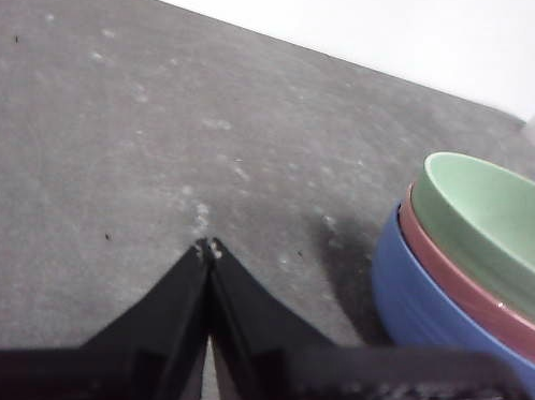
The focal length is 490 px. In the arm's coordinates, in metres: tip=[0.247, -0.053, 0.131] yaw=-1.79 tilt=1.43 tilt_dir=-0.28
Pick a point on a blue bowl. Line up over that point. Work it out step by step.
Blue bowl: at (418, 313)
Spot straight below the gripper: below the picture
Offset right in the picture ≈ 0.154 m
Offset up in the picture ≈ 0.092 m
Picture right, in the arm's axes = (cos(yaw), sin(yaw)) = (cos(-1.79), sin(-1.79)) = (-0.217, -0.976)
Picture up, in the arm's axes = (-sin(yaw), cos(yaw)) = (0.976, -0.217)
Move = offset right × picture right + offset up × picture up = 0.154 × (-0.217, -0.976) + 0.092 × (0.976, -0.217) = (0.056, -0.170) m
New position = tip + move = (0.247, -0.053) + (0.056, -0.170) = (0.303, -0.223) m
Distance to move = √(0.056² + (-0.170)²) = 0.179 m
Lined up to begin with (within 0.02 m)? 0.179 ≥ 0.02, so no
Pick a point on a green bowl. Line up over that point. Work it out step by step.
Green bowl: at (480, 209)
Spot straight below the gripper: below the picture
Offset right in the picture ≈ 0.227 m
Offset up in the picture ≈ 0.187 m
Picture right, in the arm's axes = (cos(yaw), sin(yaw)) = (cos(-1.79), sin(-1.79)) = (-0.217, -0.976)
Picture up, in the arm's axes = (-sin(yaw), cos(yaw)) = (0.976, -0.217)
Move = offset right × picture right + offset up × picture up = 0.227 × (-0.217, -0.976) + 0.187 × (0.976, -0.217) = (0.133, -0.262) m
New position = tip + move = (0.247, -0.053) + (0.133, -0.262) = (0.380, -0.315) m
Distance to move = √(0.133² + (-0.262)²) = 0.294 m
Lined up to begin with (within 0.02 m)? 0.294 ≥ 0.02, so no
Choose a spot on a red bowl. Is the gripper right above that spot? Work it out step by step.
Red bowl: at (487, 310)
Spot straight below the gripper: below the picture
Offset right in the picture ≈ 0.162 m
Offset up in the picture ≈ 0.069 m
Picture right, in the arm's axes = (cos(yaw), sin(yaw)) = (cos(-1.79), sin(-1.79)) = (-0.217, -0.976)
Picture up, in the arm's axes = (-sin(yaw), cos(yaw)) = (0.976, -0.217)
Move = offset right × picture right + offset up × picture up = 0.162 × (-0.217, -0.976) + 0.069 × (0.976, -0.217) = (0.032, -0.173) m
New position = tip + move = (0.247, -0.053) + (0.032, -0.173) = (0.279, -0.226) m
Distance to move = √(0.032² + (-0.173)²) = 0.176 m
Lined up (within 0.02 m)? 0.176 ≥ 0.02, so no
